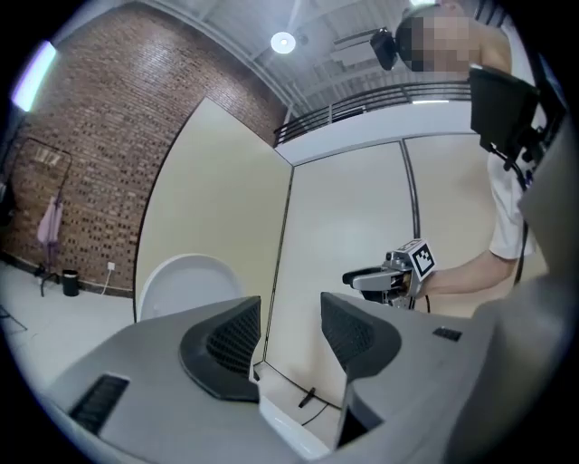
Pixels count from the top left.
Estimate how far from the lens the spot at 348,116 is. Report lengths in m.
1.907m
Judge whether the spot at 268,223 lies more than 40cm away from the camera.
yes
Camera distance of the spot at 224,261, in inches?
28.5in
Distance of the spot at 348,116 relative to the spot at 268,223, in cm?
243.0cm
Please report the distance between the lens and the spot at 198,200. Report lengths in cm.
60.5cm
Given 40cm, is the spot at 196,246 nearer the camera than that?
no
